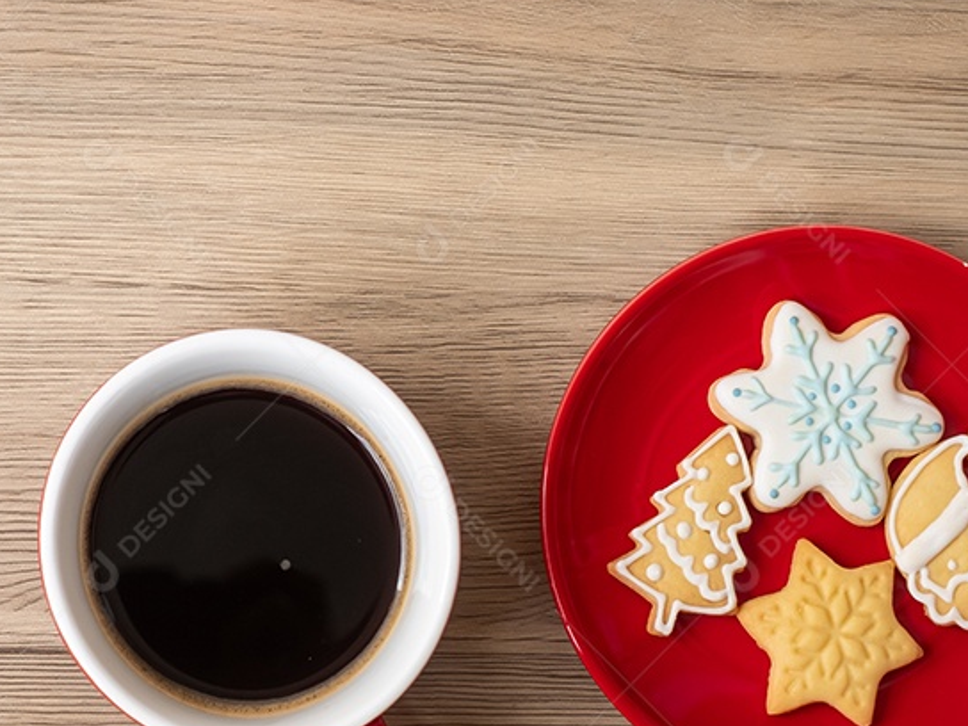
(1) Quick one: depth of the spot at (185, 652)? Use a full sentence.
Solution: The depth at the spot at (185, 652) is 429 millimeters.
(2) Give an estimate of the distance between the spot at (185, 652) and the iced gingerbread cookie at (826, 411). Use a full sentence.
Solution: Going straight from the spot at (185, 652) to the iced gingerbread cookie at (826, 411) covers 177 millimeters.
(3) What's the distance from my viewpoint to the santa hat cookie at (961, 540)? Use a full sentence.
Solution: The santa hat cookie at (961, 540) has a depth from the camera of 445 millimeters.
